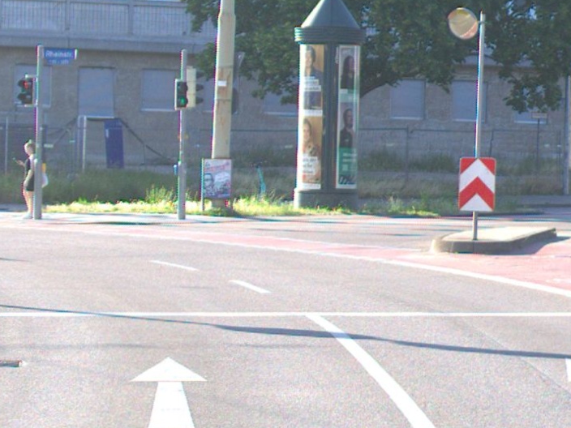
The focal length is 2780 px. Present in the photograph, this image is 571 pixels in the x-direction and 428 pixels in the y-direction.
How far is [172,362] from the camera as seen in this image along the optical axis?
1928 centimetres

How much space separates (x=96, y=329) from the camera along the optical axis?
22689 mm

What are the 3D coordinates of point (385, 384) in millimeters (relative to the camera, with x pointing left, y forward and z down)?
(-646, 17883, 1092)

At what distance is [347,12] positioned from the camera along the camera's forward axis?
66.4m

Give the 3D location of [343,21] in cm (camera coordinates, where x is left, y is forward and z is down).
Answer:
(-138, 6610, -456)

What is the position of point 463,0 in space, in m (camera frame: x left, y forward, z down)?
(-4.89, 76.44, -5.84)

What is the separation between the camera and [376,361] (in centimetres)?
1965

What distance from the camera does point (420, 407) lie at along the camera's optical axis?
1623 cm

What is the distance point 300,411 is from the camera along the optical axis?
1615 centimetres

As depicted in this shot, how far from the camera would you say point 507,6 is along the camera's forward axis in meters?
78.1

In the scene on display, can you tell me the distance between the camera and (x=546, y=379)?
1828cm

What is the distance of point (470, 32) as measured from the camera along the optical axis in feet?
249
